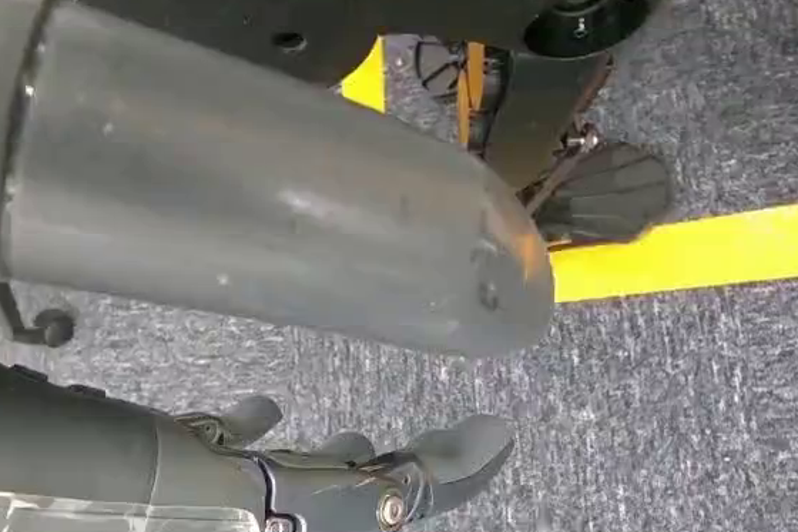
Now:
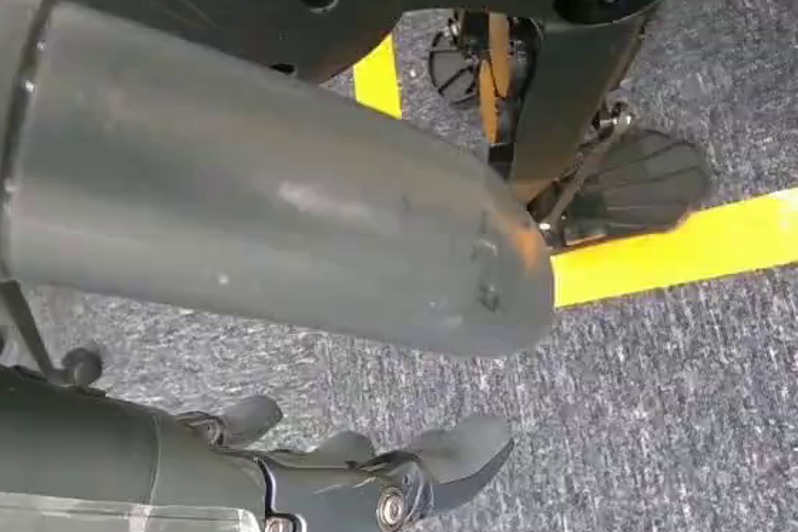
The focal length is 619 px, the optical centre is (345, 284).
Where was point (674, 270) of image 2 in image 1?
[632, 280]
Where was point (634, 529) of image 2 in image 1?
[572, 523]
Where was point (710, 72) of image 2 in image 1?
[684, 90]
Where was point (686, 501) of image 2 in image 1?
[622, 500]
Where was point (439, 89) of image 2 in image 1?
[423, 81]
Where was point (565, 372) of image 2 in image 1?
[521, 370]
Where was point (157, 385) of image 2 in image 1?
[128, 351]
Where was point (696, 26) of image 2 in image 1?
[675, 42]
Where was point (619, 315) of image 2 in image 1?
[577, 320]
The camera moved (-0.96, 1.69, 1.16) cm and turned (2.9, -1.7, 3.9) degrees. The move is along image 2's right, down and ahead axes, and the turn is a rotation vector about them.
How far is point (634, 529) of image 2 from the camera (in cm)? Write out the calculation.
Match in image 1: (572, 523)
Lens distortion: small
Without the rotation = (572, 523) rotated by (-2.9, 1.7, -3.9) degrees = (615, 546)
Shift in x = 615 - 634 = -19 px
Pixels from centre = 615 - 345 = 270 px
Depth = (focal length × move right - pixels from centre × move ahead) / shift = (619 × (-0.96) - 270 × 1.16) / (-19) = (-594.24 - 313.2) / (-19) = -907.44 / (-19) = 47.8 cm
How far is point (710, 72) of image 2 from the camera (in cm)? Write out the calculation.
Match in image 1: (684, 90)
Lens distortion: small
Without the rotation = (684, 90) rotated by (-2.9, 1.7, -3.9) degrees = (690, 98)
Shift in y = 98 - 72 = 26 px
Pixels from centre = 98 - 284 = -186 px
Depth = (focal length × move down - pixels from centre × move ahead) / shift = (619 × 1.69 - (-186) × 1.16) / 26 = (1046.11 - (-215.76)) / 26 = 1261.87 / 26 = 48.5 cm
